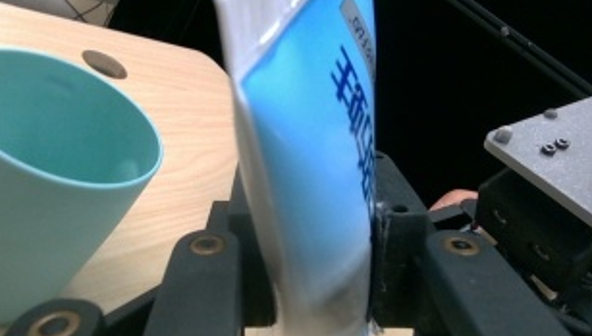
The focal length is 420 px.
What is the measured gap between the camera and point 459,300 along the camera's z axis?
0.204 ft

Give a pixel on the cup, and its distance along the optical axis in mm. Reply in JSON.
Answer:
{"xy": [8, 211], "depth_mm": 141}

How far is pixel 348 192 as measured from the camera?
70 millimetres

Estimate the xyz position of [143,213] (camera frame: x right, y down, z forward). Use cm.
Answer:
(-11.3, 3.4, 30.6)

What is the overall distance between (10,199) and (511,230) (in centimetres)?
18.9

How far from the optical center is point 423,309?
0.261 ft

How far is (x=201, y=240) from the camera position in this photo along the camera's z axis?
0.076 metres

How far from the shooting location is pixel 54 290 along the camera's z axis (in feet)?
0.633

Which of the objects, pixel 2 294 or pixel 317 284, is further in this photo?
pixel 2 294

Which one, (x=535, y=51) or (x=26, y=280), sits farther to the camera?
(x=535, y=51)

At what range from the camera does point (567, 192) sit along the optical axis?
145 millimetres

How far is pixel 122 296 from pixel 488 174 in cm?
105.1

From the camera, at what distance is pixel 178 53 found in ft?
1.950

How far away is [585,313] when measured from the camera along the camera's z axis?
6.63 inches

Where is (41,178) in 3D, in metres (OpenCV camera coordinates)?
(-0.085, 0.004, 0.135)

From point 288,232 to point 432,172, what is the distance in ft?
3.843

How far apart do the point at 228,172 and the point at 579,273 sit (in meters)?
0.326
